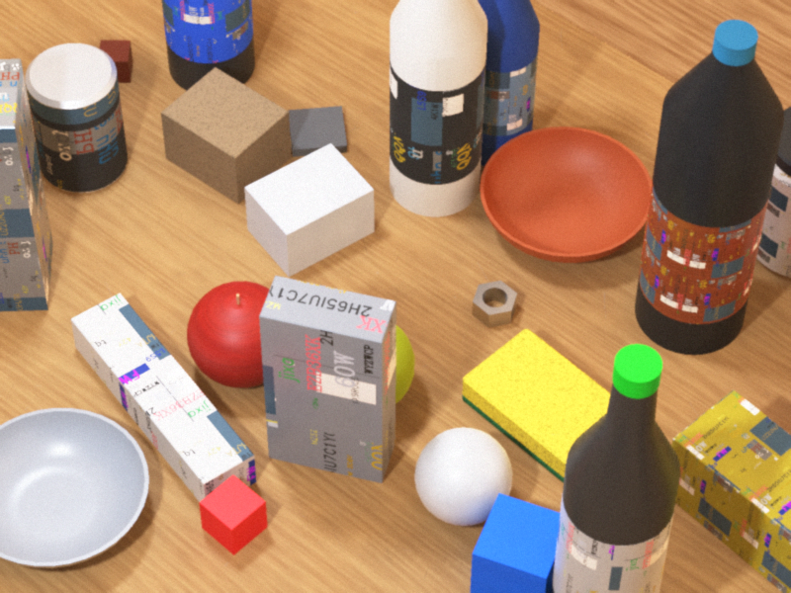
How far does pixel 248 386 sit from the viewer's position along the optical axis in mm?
1748

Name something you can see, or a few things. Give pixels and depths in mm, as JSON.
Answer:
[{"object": "bottle", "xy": [709, 197], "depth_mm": 1646}]

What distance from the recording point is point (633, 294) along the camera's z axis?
1831 millimetres

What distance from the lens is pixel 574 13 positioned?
10.906ft

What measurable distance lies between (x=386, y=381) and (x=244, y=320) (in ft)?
0.473

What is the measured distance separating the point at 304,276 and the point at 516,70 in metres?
0.240

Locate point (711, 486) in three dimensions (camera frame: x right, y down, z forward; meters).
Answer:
(0.230, 0.139, 1.649)

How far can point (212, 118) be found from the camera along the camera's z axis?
1.871m

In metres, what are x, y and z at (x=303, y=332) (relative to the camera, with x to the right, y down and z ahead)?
(-0.065, 0.025, 1.593)

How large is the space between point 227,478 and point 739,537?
380 mm

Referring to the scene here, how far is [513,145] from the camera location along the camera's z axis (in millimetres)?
1887

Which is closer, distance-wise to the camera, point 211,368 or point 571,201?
point 211,368

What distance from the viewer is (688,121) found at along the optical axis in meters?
1.613

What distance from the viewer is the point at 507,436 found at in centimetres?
173.9

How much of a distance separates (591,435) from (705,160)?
25.5cm

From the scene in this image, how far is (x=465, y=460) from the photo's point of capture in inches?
64.63

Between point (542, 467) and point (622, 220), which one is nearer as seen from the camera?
point (542, 467)
